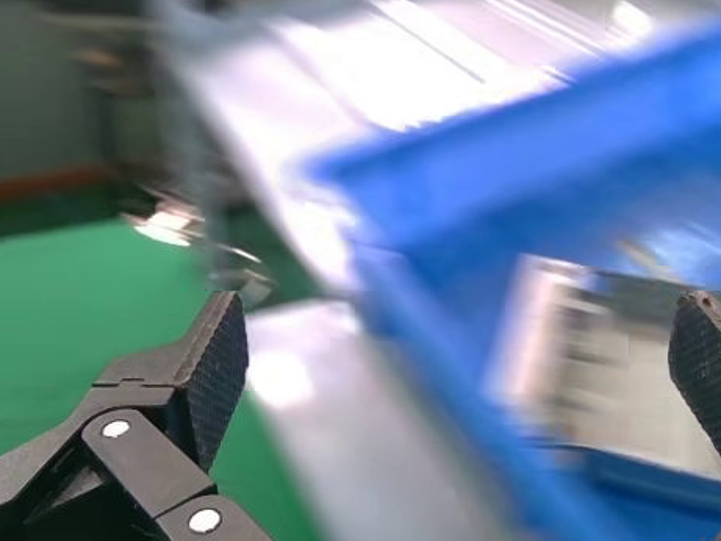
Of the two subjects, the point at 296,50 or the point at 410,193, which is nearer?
the point at 410,193

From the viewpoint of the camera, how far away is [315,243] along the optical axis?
408mm

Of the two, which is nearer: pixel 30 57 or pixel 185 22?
pixel 185 22

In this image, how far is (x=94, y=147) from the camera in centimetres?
258.3

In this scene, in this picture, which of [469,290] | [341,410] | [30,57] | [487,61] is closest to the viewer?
[469,290]

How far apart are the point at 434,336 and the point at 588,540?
96 millimetres

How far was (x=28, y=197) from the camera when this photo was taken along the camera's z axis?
8.379 feet

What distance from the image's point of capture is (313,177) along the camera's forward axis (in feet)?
1.174

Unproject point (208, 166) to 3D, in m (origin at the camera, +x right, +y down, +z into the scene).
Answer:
(-0.171, -0.119, 0.797)

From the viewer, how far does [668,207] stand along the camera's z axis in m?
0.413

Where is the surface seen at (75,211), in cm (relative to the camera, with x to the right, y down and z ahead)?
(-99.4, -20.6, 249.6)

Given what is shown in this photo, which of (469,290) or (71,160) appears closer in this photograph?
(469,290)

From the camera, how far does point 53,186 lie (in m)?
2.595

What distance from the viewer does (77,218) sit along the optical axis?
247.1 cm

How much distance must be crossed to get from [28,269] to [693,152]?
2.410ft

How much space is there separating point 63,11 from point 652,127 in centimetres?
215.4

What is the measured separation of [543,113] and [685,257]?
0.121 meters

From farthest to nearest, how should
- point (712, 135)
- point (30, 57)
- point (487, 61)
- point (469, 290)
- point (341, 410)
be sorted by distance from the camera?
point (30, 57)
point (341, 410)
point (487, 61)
point (712, 135)
point (469, 290)

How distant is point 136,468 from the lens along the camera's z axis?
96 mm

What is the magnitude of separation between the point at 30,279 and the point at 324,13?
0.456m

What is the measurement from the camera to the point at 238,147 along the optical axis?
1.663 feet

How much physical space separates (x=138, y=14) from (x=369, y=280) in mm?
2145

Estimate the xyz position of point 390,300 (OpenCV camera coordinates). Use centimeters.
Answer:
(1.3, 1.3, 29.3)
